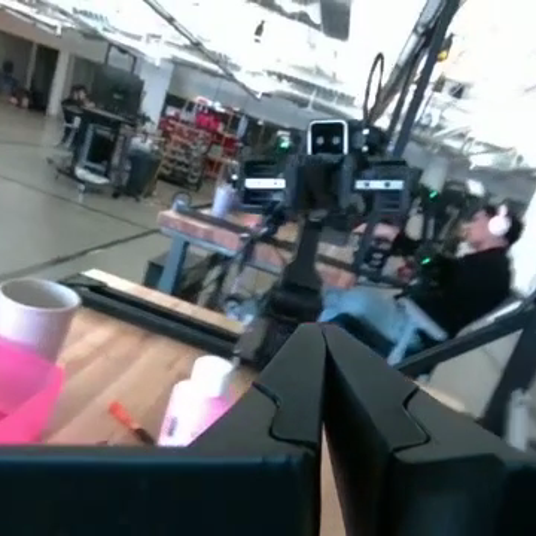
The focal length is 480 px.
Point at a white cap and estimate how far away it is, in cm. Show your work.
Pixel: (212, 369)
Edge pixels: (206, 395), (215, 356)
Apparent span = sqrt((215 - 206)**2 + (395 - 356)**2) = 40 px
True span ~ 3.1 cm
Depth = focal length * true span / apparent span = 480 * 3.1 / 40 = 37.2 cm
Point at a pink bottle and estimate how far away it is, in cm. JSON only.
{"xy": [200, 402], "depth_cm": 37.0}
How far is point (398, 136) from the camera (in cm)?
170.0
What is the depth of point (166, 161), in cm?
556.8
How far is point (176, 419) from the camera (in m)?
0.37
